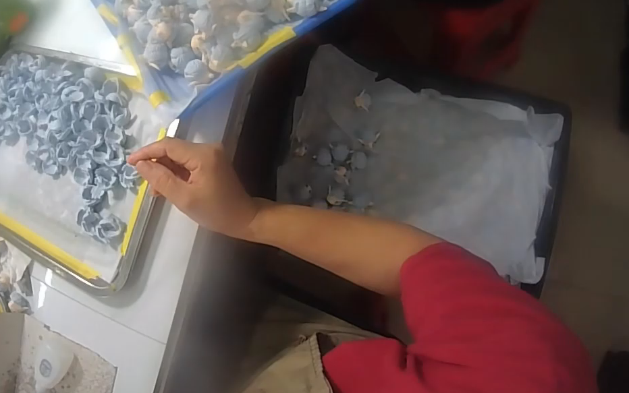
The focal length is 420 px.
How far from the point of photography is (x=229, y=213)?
0.370 metres

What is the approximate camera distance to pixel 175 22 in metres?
0.400

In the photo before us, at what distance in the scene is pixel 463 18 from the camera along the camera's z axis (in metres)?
0.738

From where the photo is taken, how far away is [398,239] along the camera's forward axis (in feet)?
1.354

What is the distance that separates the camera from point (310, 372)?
32.3 centimetres

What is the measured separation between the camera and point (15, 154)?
0.460 metres

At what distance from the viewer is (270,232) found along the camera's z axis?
38.6 centimetres

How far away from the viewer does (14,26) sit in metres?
0.463

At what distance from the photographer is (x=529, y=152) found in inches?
23.85
